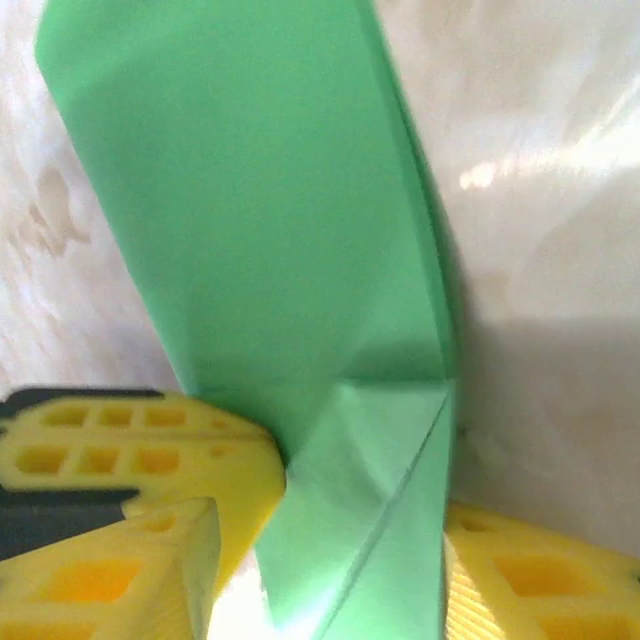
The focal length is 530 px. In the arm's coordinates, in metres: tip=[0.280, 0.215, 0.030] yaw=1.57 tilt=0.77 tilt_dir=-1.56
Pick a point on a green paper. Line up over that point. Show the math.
Green paper: at (244, 140)
Going straight down, the gripper lands at: (385, 468)
Gap right in the image ≈ -0.037 m
Gap up in the image ≈ 0.060 m
Image right, in the arm's axes = (cos(yaw), sin(yaw)) = (cos(1.57), sin(1.57)) = (0.001, 1.000)
Image up, in the arm's axes = (-sin(yaw), cos(yaw)) = (-1.000, 0.001)
Move = gap right × image right + gap up × image up = -0.037 × (0.001, 1.000) + 0.060 × (-1.000, 0.001) = (-0.060, -0.037) m
New position = tip + move = (0.280, 0.215) + (-0.060, -0.037) = (0.220, 0.178) m
Distance to move = √((-0.060)² + (-0.037)²) = 0.070 m
Lined up to begin with (within 0.02 m)? 0.070 ≥ 0.02, so no
